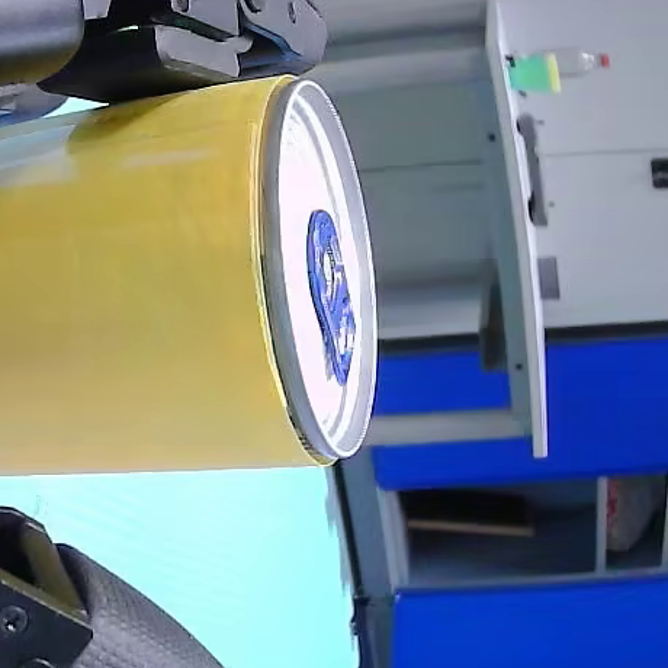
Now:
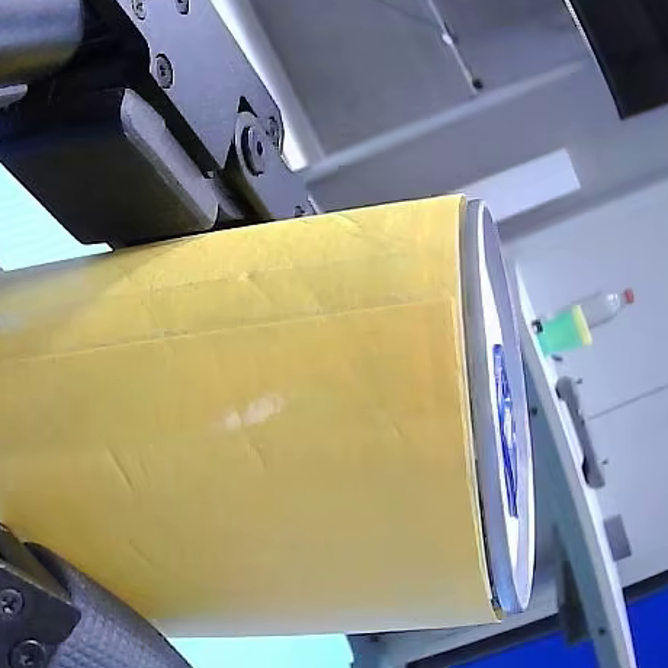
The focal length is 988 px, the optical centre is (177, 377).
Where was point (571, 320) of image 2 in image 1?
[543, 64]
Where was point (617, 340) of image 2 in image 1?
[584, 94]
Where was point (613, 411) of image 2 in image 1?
[568, 157]
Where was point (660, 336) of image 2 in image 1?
[627, 105]
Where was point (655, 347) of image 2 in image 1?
[620, 114]
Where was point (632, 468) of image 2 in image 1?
[576, 217]
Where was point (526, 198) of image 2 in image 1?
out of view
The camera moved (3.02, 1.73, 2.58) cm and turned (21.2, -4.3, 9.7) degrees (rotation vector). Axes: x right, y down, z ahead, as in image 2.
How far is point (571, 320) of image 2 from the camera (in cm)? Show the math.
Match in image 1: (543, 64)
Lens distortion: too large to triangulate
Depth ≈ 168.4 cm
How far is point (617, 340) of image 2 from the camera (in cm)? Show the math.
Match in image 1: (584, 94)
Lens distortion: too large to triangulate
Depth ≈ 222.6 cm
